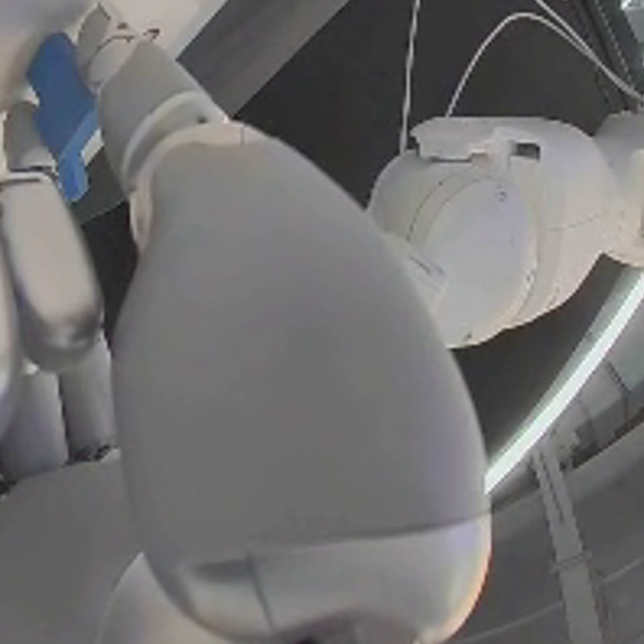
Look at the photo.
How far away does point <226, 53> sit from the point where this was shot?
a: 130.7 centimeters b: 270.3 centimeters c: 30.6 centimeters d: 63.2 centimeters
c
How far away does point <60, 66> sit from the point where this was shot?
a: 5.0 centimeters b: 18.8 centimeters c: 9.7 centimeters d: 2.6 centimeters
c
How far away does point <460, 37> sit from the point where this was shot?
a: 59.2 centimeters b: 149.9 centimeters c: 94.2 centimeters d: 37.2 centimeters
a
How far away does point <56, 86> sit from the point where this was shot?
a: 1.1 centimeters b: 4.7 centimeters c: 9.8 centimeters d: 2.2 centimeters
c
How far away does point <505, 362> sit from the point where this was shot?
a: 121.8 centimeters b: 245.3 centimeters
a
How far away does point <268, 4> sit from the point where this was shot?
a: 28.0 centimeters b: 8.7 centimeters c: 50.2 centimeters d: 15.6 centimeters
a
